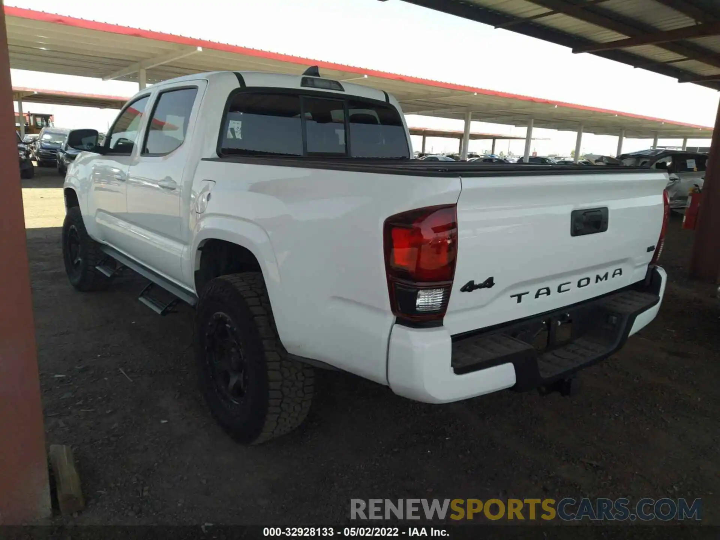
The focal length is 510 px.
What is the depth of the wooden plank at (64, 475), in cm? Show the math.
Opposite edges: (57, 444), (72, 515)
True span ≈ 33.2 cm
Span in the image = √((72 - 57)² + (515 - 444)²) = 73 px
Distance from the camera = focal length · true span / span in the image = 510 · 33.2 / 73 = 231.9 cm
